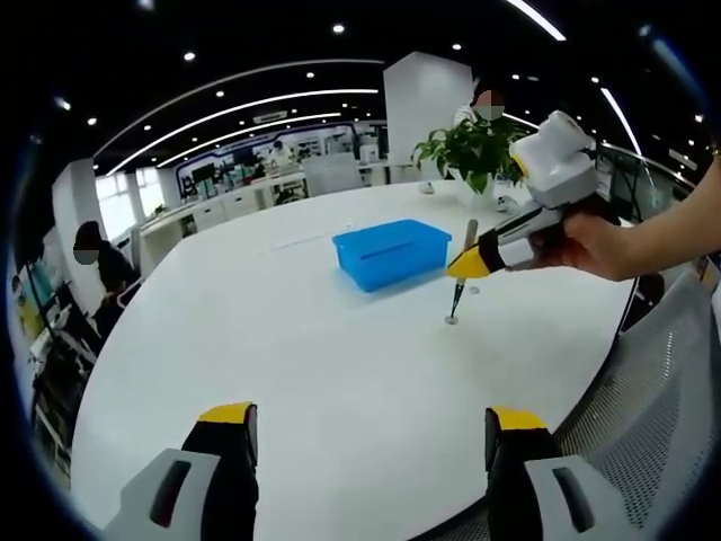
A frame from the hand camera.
Roughly how much farther back than the surface at column 567, row 202 is the surface at column 407, row 89?
About 2216mm

Check whether the distance from the camera to the surface at column 411, row 133 exceeds 1000mm.
Yes

Please tell me the depth of the surface at column 249, row 267 as seen from the camera.
About 459mm

Ranking the surface at column 450, row 188 and the surface at column 249, row 454 by distance from the camera, which comes out farther?
The surface at column 450, row 188

